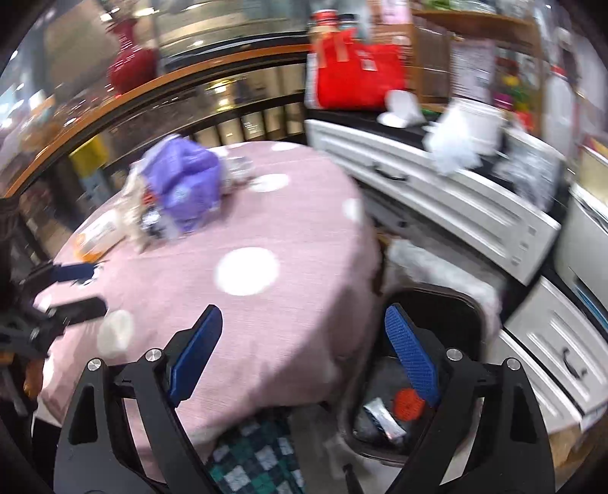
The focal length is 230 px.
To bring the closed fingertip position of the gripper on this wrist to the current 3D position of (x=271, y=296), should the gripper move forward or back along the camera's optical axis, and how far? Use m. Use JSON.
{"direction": "forward", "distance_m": 0.080}

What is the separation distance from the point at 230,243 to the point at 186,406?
0.19 m

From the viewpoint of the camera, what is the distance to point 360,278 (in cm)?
24.5

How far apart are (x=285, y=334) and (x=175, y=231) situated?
22.4 cm

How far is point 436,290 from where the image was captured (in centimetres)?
36.9

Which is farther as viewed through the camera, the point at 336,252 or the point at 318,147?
the point at 318,147

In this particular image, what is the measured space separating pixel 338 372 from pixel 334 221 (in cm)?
19.8

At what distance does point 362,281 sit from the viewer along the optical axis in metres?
0.26

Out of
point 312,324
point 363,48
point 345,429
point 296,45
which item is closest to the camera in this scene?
point 312,324

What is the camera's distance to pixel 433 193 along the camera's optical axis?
42.8cm

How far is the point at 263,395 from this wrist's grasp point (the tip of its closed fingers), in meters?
0.09

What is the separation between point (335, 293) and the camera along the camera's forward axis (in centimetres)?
20.5

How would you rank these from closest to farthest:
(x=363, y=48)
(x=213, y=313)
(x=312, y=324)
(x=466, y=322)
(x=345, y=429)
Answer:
1. (x=213, y=313)
2. (x=312, y=324)
3. (x=345, y=429)
4. (x=466, y=322)
5. (x=363, y=48)

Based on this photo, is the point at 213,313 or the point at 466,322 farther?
the point at 466,322

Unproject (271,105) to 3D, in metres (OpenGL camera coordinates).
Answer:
(-0.197, 0.818, -1.171)

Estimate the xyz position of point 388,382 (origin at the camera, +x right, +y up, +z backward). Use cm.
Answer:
(21.2, -34.9, -49.6)

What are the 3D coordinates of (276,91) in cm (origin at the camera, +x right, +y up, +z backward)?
(-17.5, 93.4, -118.2)

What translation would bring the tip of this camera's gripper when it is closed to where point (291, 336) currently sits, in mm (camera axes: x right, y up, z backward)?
(-12, -35, -48)

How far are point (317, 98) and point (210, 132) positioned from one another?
2.441ft

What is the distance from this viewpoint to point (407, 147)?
44.0cm

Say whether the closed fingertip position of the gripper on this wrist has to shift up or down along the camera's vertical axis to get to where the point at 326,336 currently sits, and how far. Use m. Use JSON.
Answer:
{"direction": "down", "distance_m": 0.043}

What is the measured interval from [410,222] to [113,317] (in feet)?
2.46

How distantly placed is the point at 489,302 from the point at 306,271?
42.9 centimetres

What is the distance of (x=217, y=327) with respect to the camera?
103 millimetres

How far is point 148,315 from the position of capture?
0.21m

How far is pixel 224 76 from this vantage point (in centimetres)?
78.0

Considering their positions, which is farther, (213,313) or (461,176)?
(461,176)
